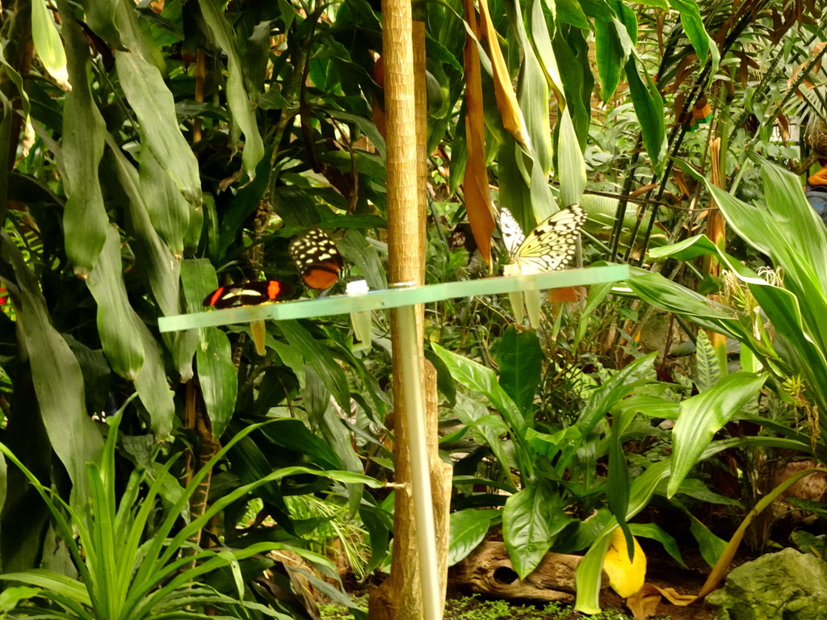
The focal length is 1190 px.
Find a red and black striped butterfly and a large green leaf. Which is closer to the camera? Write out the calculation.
Red and black striped butterfly: at (246, 295), depth ≈ 93.5 cm
Large green leaf: at (211, 348), depth ≈ 129.6 cm
Compare the depths: 93.5 < 129.6
Closer: red and black striped butterfly
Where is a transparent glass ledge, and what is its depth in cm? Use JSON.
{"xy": [396, 298], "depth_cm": 87.5}
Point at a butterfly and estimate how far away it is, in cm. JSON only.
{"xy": [542, 241], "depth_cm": 95.2}
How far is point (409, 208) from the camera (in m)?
1.151
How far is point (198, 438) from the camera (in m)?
1.441
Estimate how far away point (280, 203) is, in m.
1.505
